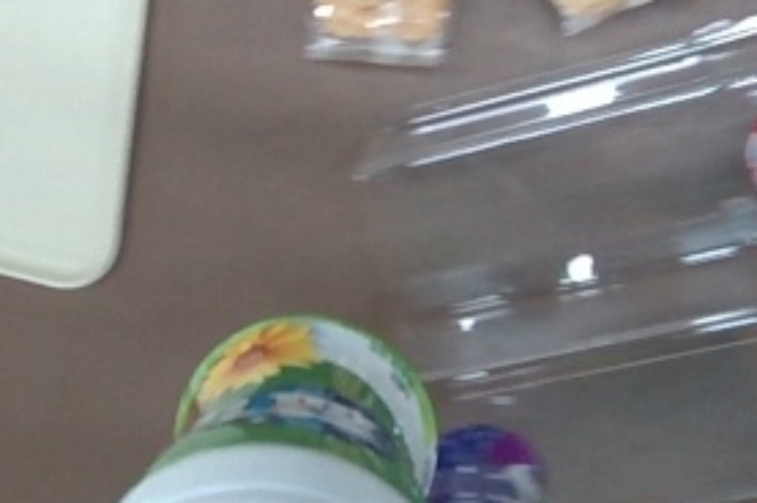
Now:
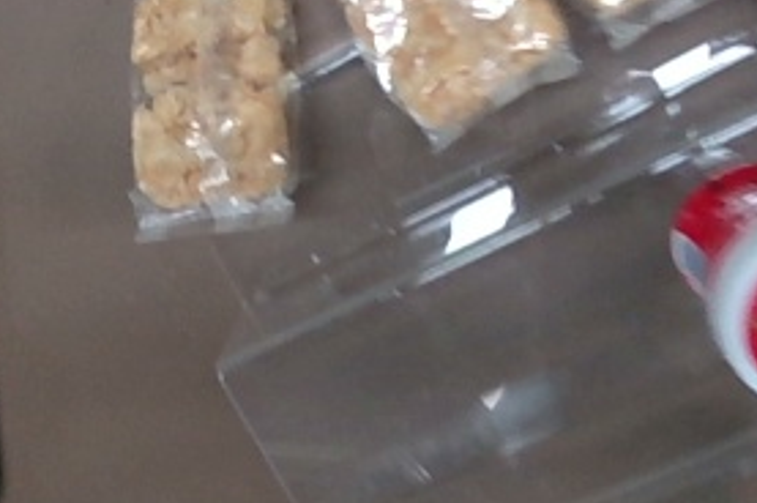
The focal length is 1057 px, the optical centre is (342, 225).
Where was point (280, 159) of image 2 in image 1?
[442, 14]
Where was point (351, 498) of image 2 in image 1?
[415, 319]
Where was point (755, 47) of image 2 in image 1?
out of view
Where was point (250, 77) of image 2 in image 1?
out of view
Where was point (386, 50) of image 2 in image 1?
out of view
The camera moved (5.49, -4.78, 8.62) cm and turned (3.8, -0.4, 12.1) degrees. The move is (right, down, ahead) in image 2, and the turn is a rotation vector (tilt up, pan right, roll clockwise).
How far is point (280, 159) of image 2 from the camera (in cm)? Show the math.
Match in image 1: (442, 14)
Lens distortion: small
Without the rotation = (442, 14) rotated by (-3.8, 0.4, -12.1) degrees = (410, 69)
Parallax in x = 410 - 280 = 130 px
Pixels from centre = 410 - 342 = 68 px
Depth = (focal length * move right - pixels from centre * move ahead) / parallax = (1057 * 5.49 - 68 * 8.62) / 130 = (5802.93 - 586.16) / 130 = 5216.77 / 130 = 40.1 cm
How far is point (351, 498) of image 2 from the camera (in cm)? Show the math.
Match in image 1: (415, 319)
Lens distortion: small
Without the rotation = (415, 319) rotated by (-3.8, 0.4, -12.1) degrees = (449, 371)
Parallax in y = 371 - 498 = -127 px
Pixels from centre = 371 - 225 = 146 px
Depth = (focal length * move down - pixels from centre * move ahead) / parallax = (1057 * (-4.78) - 146 * 8.62) / (-127) = (-5052.46 - 1258.52) / (-127) = -6310.98 / (-127) = 49.7 cm
